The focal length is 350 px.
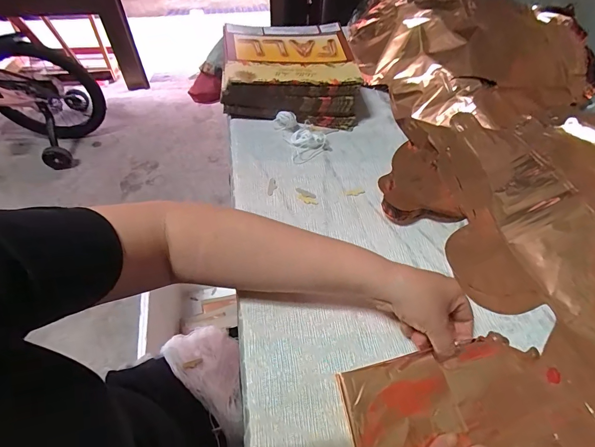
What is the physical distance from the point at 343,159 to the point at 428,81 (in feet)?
0.662

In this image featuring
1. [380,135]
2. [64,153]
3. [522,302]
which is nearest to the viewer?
[522,302]

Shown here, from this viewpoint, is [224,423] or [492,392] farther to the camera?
[224,423]

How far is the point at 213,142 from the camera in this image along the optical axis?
157.7cm

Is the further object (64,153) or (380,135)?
(64,153)

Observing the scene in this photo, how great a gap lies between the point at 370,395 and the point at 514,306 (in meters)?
0.207

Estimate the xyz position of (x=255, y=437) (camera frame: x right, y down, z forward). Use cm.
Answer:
(-3.6, 18.2, 29.4)

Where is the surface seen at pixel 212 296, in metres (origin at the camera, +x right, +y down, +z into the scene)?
(-0.282, 0.243, 1.145)

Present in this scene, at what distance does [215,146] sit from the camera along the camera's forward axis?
1.555m

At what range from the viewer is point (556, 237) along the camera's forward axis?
16.74 inches

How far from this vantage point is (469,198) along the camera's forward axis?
1.544 ft

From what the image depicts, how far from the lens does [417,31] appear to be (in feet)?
1.864

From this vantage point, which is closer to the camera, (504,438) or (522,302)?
(504,438)

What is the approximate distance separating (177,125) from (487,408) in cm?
165.1

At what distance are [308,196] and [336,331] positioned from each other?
0.182 metres

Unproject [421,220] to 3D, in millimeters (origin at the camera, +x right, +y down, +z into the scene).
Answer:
(163, -4, 454)

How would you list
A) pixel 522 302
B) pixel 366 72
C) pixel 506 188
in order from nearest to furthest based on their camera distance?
pixel 522 302, pixel 506 188, pixel 366 72

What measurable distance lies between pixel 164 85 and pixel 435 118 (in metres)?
1.734

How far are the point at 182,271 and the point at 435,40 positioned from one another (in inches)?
20.91

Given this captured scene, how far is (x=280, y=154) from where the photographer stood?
0.493 meters

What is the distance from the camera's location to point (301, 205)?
0.448 meters

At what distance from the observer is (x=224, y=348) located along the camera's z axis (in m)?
0.494

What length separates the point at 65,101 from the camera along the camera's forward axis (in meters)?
1.615
